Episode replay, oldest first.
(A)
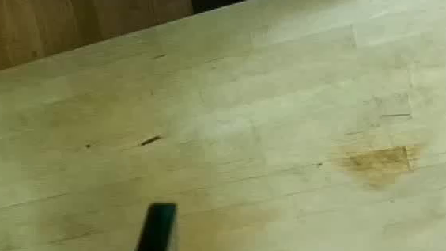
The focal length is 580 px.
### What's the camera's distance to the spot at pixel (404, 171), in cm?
52.2 centimeters.

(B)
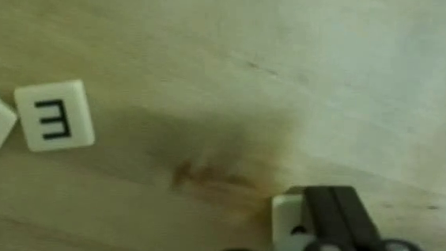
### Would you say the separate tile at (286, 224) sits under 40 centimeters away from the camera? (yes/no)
Yes.

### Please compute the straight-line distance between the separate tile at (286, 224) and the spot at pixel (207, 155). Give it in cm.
3.1 centimeters.

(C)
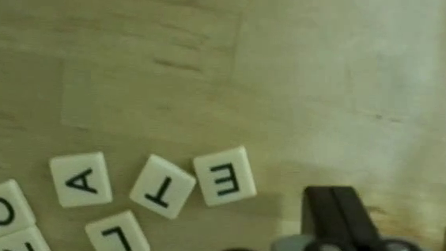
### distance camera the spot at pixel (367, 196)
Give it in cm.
20.7 centimeters.

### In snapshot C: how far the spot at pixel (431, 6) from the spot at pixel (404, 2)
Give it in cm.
0.9 centimeters.

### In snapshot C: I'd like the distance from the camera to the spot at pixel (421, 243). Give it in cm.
21.3 centimeters.

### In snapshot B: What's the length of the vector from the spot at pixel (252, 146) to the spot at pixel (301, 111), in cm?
1.7 centimeters.

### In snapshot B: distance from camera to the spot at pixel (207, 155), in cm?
16.8 centimeters.

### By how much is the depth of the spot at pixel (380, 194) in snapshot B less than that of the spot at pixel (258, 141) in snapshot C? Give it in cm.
3.0 centimeters.

